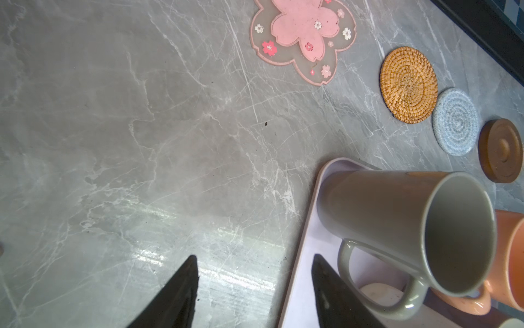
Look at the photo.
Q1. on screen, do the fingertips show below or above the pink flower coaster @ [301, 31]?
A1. In the photo, the fingertips are below the pink flower coaster @ [301, 31].

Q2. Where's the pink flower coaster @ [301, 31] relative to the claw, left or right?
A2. Right, I think.

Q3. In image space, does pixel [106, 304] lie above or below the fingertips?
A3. In the photo, pixel [106, 304] is below the fingertips.

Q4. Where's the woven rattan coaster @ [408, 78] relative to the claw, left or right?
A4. Right, I think.

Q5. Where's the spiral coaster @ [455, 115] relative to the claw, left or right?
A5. Right, I think.

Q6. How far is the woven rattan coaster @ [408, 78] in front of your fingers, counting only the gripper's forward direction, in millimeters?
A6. 234 mm along the approach axis.

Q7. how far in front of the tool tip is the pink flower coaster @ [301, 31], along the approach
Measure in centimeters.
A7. 21.2 cm ahead.

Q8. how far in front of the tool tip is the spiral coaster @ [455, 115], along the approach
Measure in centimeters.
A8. 23.5 cm from the fingertips.

